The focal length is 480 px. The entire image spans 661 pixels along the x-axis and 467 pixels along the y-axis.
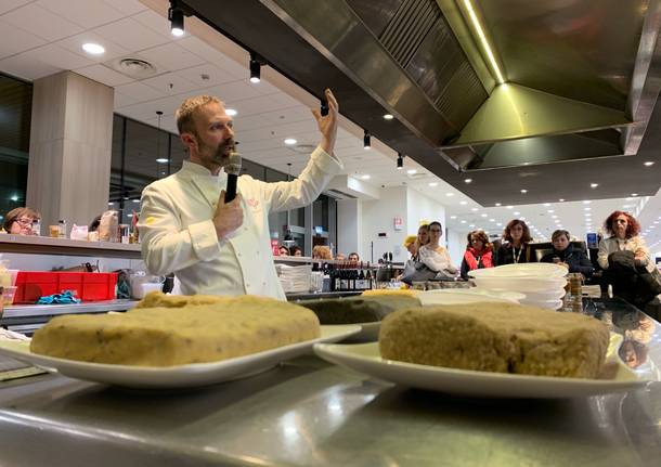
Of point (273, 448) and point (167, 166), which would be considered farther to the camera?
point (167, 166)

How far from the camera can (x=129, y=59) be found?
5555 mm

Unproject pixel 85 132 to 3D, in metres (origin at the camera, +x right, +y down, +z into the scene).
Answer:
(-3.15, -1.29, 6.16)

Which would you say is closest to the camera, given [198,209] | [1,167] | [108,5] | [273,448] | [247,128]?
[273,448]

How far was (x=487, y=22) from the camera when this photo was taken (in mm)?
2002

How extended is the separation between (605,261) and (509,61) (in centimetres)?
297

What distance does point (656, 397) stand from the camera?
0.57 m

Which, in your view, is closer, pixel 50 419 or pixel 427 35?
pixel 50 419

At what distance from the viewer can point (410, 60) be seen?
2117mm

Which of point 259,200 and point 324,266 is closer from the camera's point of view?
point 259,200

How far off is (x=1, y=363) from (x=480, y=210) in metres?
17.8

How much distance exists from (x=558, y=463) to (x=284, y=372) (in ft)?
1.27

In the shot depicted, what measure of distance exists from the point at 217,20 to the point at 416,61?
91 centimetres

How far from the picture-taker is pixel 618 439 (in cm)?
42

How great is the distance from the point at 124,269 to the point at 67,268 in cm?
48

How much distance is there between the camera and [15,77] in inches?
244

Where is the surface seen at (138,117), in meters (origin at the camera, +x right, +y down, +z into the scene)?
(-3.03, -1.82, 7.54)

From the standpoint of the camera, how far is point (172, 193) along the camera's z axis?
173 cm

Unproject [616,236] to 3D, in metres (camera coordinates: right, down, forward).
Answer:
(2.71, 0.03, 4.54)

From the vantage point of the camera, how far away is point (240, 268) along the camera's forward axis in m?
1.79

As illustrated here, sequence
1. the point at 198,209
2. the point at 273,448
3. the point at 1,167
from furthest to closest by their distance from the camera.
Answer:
1. the point at 1,167
2. the point at 198,209
3. the point at 273,448

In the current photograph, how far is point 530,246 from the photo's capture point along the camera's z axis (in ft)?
16.5

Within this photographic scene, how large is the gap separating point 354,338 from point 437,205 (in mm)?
16042
